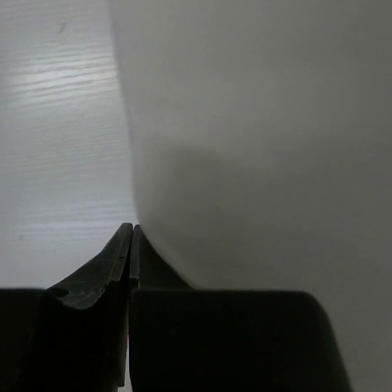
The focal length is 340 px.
[INFO] measured fingertip distance to the pillow at [267, 131]: 12.4 cm
